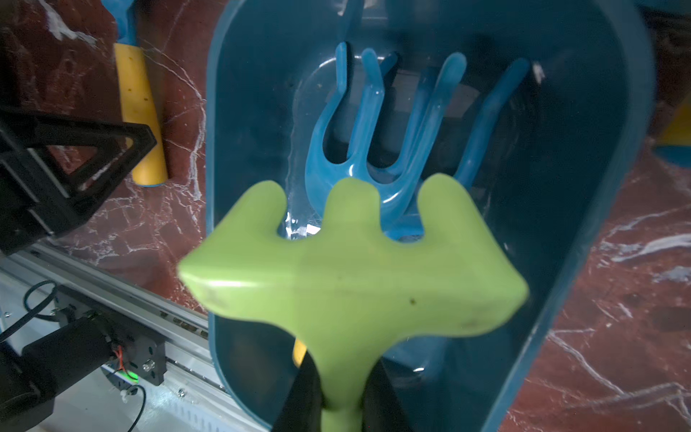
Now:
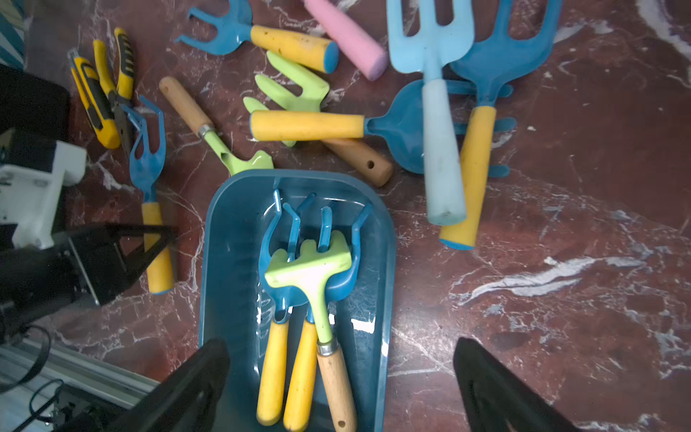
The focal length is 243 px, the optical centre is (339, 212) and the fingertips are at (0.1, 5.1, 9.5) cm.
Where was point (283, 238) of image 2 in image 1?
[341, 134]
